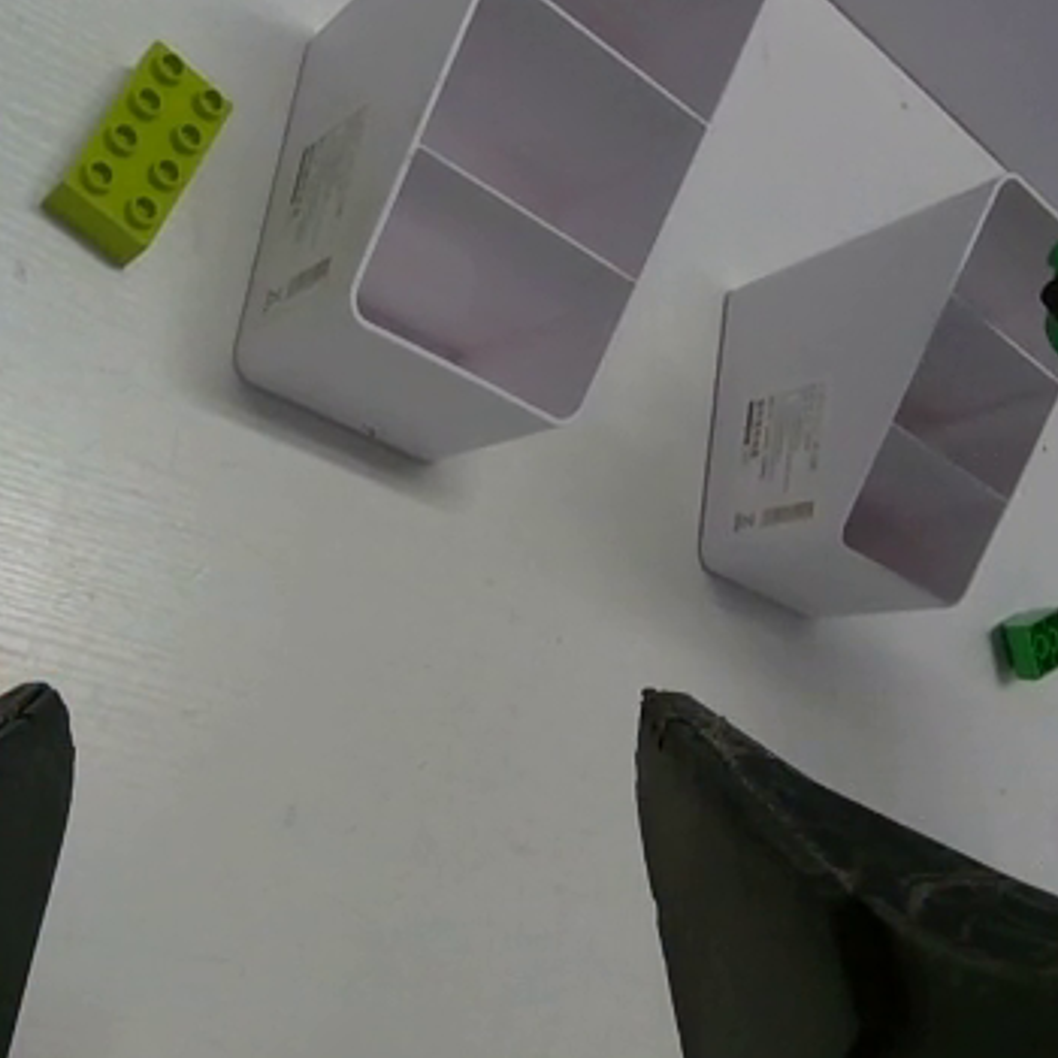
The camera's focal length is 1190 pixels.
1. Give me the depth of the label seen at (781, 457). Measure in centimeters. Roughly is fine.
50 centimeters
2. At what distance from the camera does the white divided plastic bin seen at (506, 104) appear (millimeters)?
384 millimeters
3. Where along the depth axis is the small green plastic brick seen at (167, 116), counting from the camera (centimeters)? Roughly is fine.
37 centimeters
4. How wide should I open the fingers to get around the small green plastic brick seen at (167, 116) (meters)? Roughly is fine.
0.03 meters
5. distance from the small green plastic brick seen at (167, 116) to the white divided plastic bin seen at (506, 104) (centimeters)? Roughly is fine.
11 centimeters
